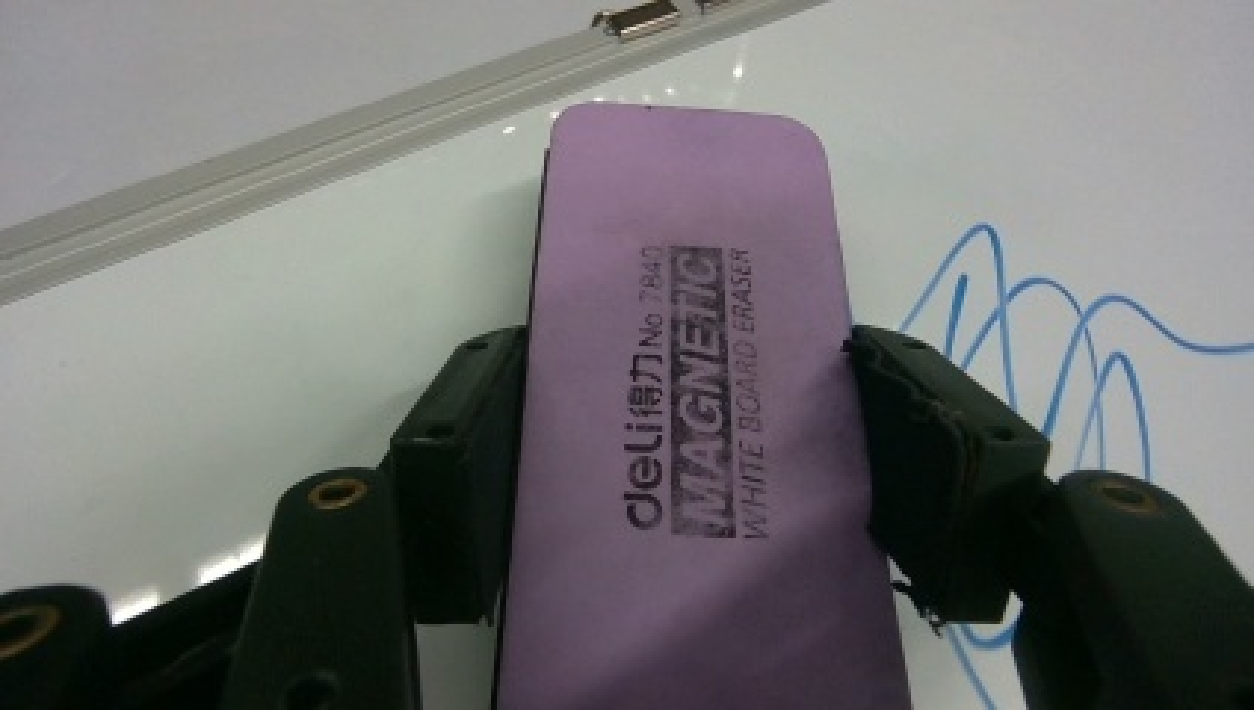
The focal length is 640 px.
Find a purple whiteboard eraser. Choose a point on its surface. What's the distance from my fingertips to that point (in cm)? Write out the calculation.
Where the fingertips would meet: pixel (681, 398), depth ≈ 11.4 cm
Purple whiteboard eraser: pixel (699, 599), depth ≈ 7.6 cm
Forward = object depth - fingertip depth = 7.6 - 11.4 = -3.8 cm
Right of the fingertips ≈ -0.1 cm
Down from the fingertips ≈ 2.1 cm
Distance = √(forward² + right² + down²) = √((-3.8)² + (-0.1)² + 2.1²) = 4.3 cm
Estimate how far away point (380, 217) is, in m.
0.139
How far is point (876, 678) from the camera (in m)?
0.074
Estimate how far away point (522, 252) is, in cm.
13.7
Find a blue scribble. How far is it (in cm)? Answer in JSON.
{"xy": [1113, 362], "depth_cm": 13.3}
